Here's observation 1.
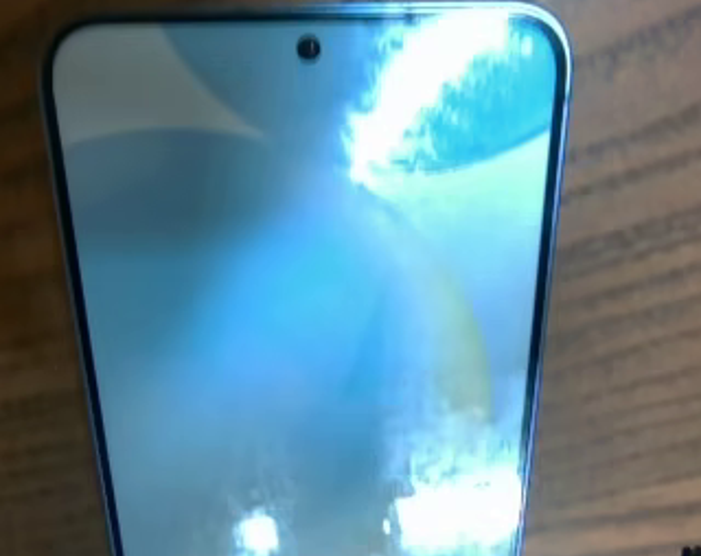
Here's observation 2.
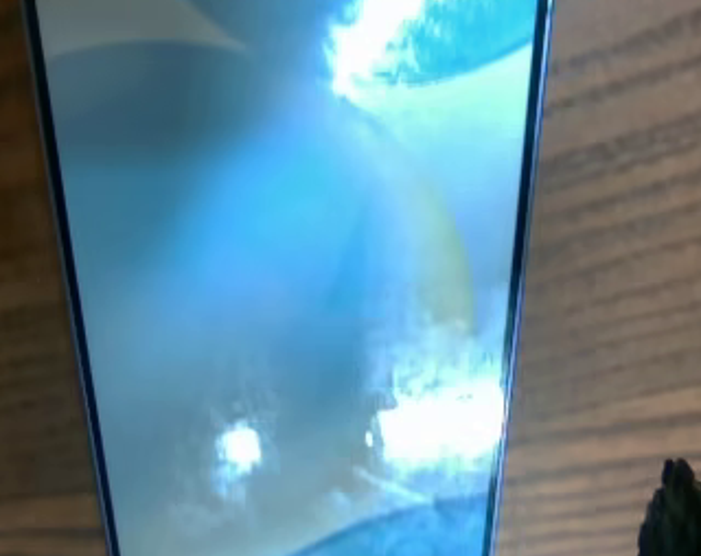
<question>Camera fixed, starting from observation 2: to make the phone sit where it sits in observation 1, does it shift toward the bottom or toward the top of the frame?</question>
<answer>Toward the bottom.</answer>
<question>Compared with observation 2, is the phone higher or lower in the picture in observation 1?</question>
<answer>Lower.</answer>
